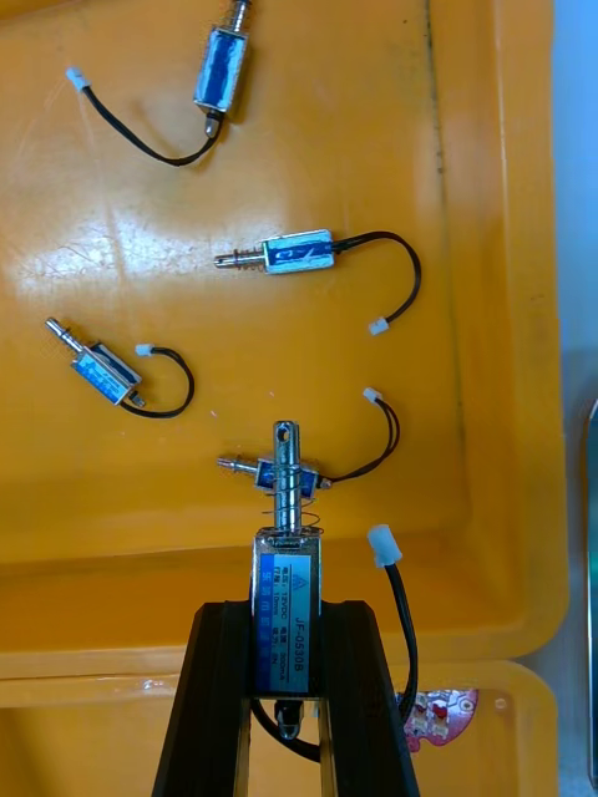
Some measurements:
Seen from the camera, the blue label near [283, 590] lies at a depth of ten centimetres.
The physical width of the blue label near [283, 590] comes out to one centimetre.
